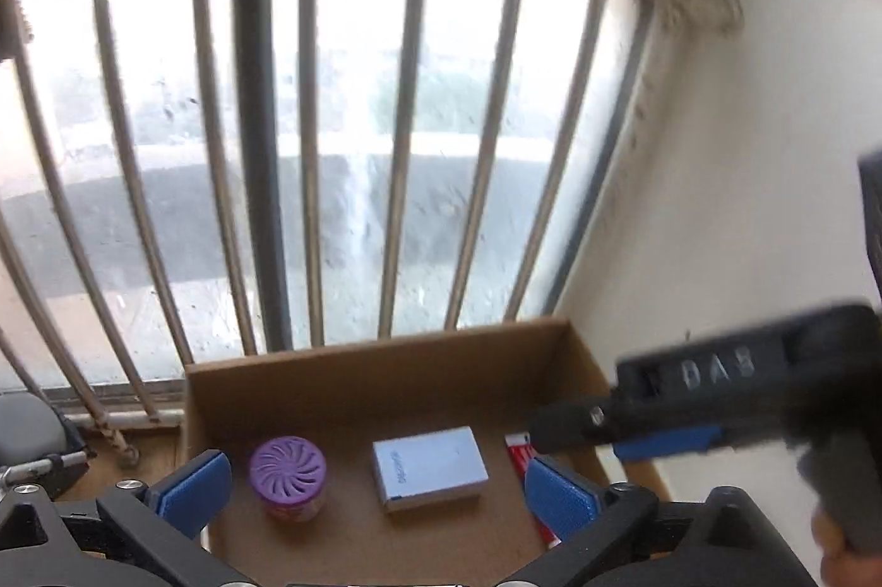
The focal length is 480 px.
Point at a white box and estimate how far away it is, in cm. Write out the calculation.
Location: (441, 465)
Edge pixels: (376, 477), (481, 458)
Span in the image = √((481 − 376)² + (477 − 458)²) = 107 px
Physical span ≈ 9.4 cm
Distance = focal length × physical span / span in the image = 480 × 9.4 / 107 = 42.2 cm
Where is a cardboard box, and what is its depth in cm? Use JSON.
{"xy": [350, 397], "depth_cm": 44.1}
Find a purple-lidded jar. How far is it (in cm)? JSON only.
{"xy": [287, 471], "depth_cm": 36.8}
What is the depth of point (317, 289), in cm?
75.0
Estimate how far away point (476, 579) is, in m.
0.370
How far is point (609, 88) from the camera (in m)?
0.601
